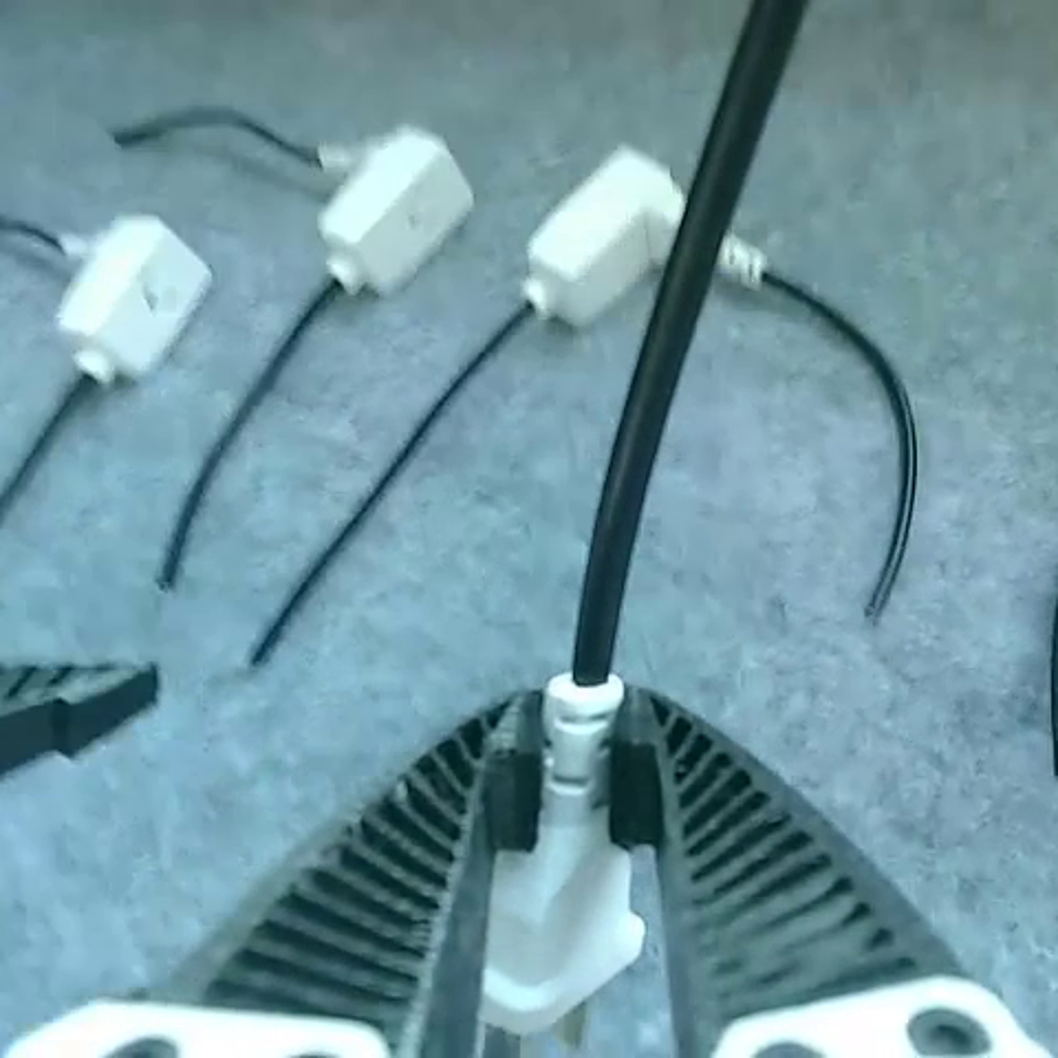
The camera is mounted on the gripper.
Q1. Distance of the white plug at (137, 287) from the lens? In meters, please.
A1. Around 0.332 meters.

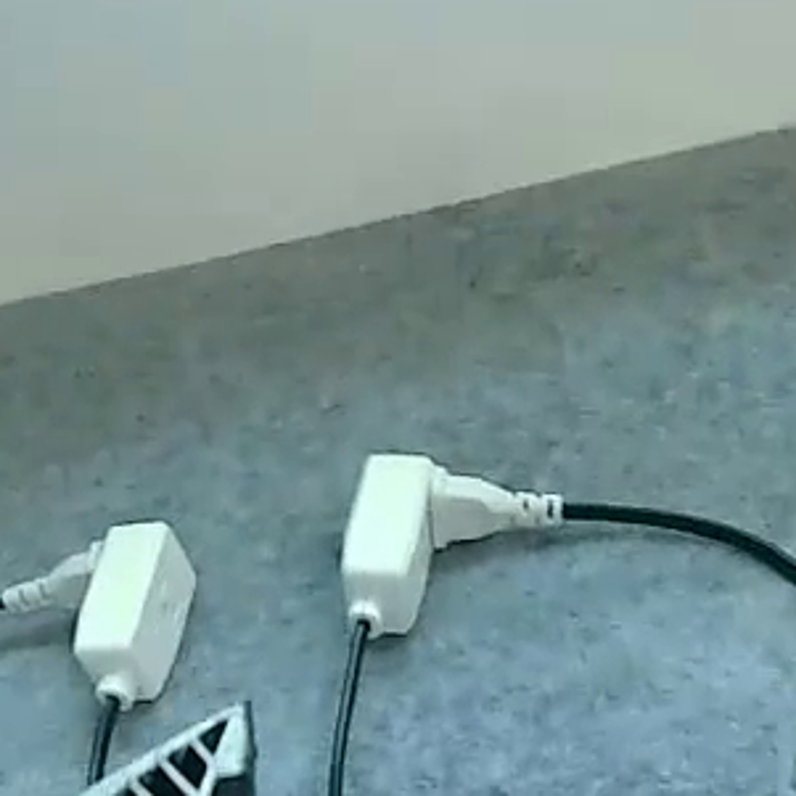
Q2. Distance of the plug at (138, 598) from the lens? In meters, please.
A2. Around 0.341 meters.

